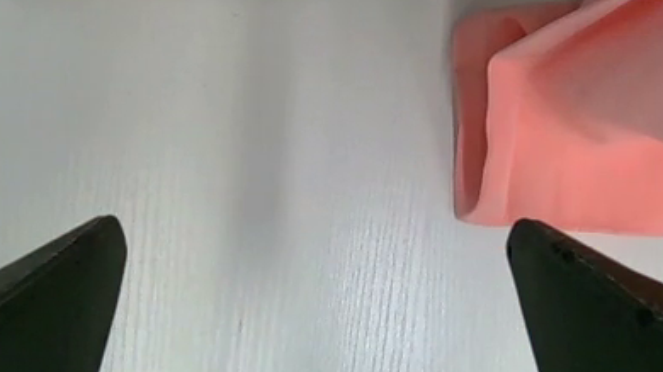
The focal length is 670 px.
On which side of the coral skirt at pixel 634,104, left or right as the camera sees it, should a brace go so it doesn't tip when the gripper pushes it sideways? Right.
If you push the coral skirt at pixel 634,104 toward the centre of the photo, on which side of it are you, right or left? Right.
